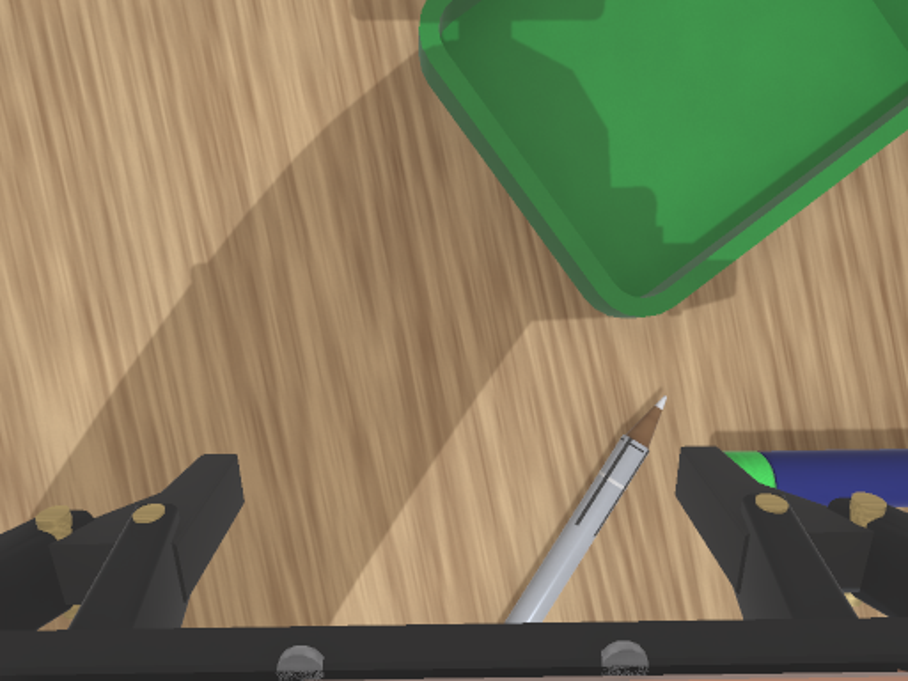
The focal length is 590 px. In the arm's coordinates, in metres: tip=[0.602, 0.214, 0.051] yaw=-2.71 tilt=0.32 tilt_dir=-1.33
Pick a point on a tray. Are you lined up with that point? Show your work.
Tray: at (665, 123)
Spot straight below the gripper: (443, 419)
Error right in the picture ≈ 0.075 m
Error up in the picture ≈ 0.095 m
Picture right, in the arm's axes = (cos(yaw), sin(yaw)) = (cos(-2.71), sin(-2.71)) = (-0.908, -0.418)
Picture up, in the arm's axes = (-sin(yaw), cos(yaw)) = (0.418, -0.908)
Move = error right × picture right + error up × picture up = 0.075 × (-0.908, -0.418) + 0.095 × (0.418, -0.908) = (-0.028, -0.118) m
Goal = tip + move = (0.602, 0.214) + (-0.028, -0.118) = (0.574, 0.096) m
Length of the move = √((-0.028)² + (-0.118)²) = 0.121 m
Lined up (within 0.02 m)? 0.121 ≥ 0.02, so no
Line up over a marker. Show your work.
Marker: at (830, 472)
Spot straight below the gripper: (443, 419)
Error right in the picture ≈ 0.120 m
Error up in the picture ≈ -0.017 m
Picture right, in the arm's axes = (cos(yaw), sin(yaw)) = (cos(-2.71), sin(-2.71)) = (-0.908, -0.418)
Picture up, in the arm's axes = (-sin(yaw), cos(yaw)) = (0.418, -0.908)
Move = error right × picture right + error up × picture up = 0.120 × (-0.908, -0.418) + (-0.017) × (0.418, -0.908) = (-0.116, -0.035) m
Goal = tip + move = (0.602, 0.214) + (-0.116, -0.035) = (0.486, 0.179) m
Length of the move = √((-0.116)² + (-0.035)²) = 0.121 m
Lined up before moving (within 0.02 m)? 0.121 ≥ 0.02, so no
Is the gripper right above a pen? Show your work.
Pen: at (587, 520)
Spot straight below the gripper: (443, 419)
Error right in the picture ≈ 0.046 m
Error up in the picture ≈ -0.032 m
Picture right, in the arm's axes = (cos(yaw), sin(yaw)) = (cos(-2.71), sin(-2.71)) = (-0.908, -0.418)
Picture up, in the arm's axes = (-sin(yaw), cos(yaw)) = (0.418, -0.908)
Move = error right × picture right + error up × picture up = 0.046 × (-0.908, -0.418) + (-0.032) × (0.418, -0.908) = (-0.055, 0.010) m
Goal = tip + move = (0.602, 0.214) + (-0.055, 0.010) = (0.547, 0.224) m
Length of the move = √((-0.055)² + 0.010²) = 0.056 m
Lined up (within 0.02 m)? 0.056 ≥ 0.02, so no
